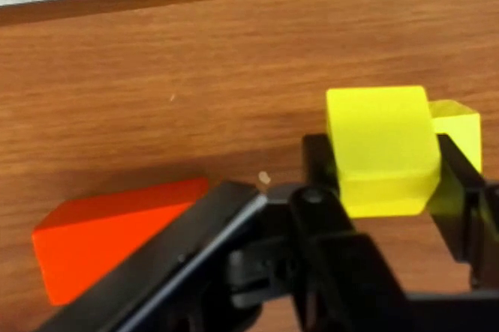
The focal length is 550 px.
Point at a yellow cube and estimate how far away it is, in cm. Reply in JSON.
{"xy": [380, 118], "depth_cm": 16.1}
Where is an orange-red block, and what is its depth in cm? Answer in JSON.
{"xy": [100, 226], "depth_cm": 19.4}
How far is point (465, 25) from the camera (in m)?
0.214
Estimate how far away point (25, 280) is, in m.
0.232
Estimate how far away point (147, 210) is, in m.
0.194
